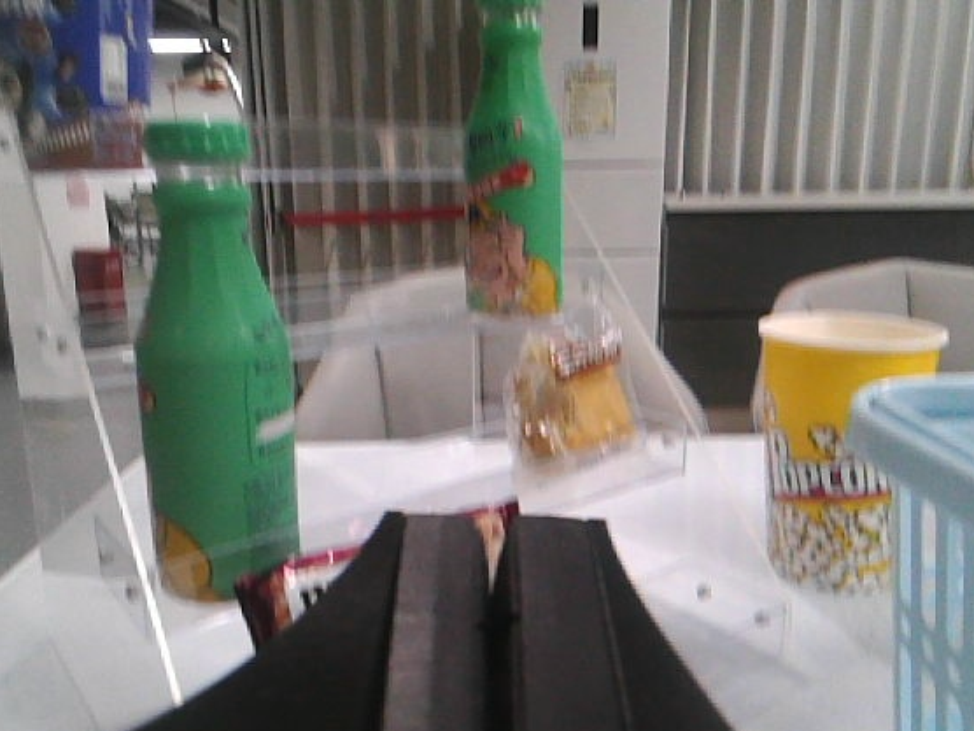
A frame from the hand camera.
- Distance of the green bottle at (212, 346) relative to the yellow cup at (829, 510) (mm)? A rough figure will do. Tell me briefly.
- About 426 millimetres apart.
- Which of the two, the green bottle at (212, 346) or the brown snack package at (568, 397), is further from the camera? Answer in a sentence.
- The brown snack package lies farther out.
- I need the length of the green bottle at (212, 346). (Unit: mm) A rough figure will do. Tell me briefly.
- Roughly 196 millimetres.
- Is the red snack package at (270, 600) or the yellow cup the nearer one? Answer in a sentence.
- I'd say the red snack package.
